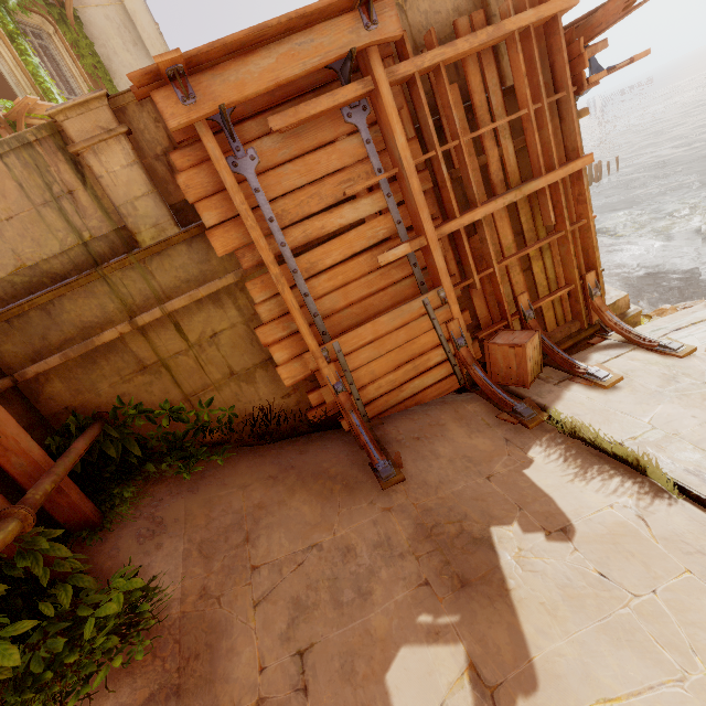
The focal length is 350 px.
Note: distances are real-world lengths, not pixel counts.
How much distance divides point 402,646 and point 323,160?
4842 mm

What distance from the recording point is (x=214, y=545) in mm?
3611

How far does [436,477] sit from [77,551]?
3.82 metres

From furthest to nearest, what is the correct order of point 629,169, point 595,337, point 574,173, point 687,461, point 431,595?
point 629,169
point 595,337
point 574,173
point 687,461
point 431,595

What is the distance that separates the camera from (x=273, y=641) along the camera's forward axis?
2785 mm

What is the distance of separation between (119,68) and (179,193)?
13.7 meters

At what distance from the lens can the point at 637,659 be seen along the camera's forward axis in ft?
6.90

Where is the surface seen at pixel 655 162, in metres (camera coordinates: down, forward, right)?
(-15.82, 29.34, 25.17)

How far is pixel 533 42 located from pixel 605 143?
64553 millimetres

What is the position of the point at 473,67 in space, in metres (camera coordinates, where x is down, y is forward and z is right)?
(-3.66, 4.53, 1.55)

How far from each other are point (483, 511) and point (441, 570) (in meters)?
0.69

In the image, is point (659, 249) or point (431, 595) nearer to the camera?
point (431, 595)

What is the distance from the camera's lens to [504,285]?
5496mm

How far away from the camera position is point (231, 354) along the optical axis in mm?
4758

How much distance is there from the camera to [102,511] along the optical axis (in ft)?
13.1

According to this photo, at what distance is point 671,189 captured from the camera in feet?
71.6

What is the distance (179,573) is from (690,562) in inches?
166

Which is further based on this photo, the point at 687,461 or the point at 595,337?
the point at 595,337

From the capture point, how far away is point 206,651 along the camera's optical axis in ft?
9.32

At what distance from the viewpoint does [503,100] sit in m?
4.74

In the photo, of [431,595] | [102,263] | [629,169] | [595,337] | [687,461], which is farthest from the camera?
[629,169]

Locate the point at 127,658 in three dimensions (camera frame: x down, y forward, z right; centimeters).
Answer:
(247, 286, -183)

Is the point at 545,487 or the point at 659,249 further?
the point at 659,249
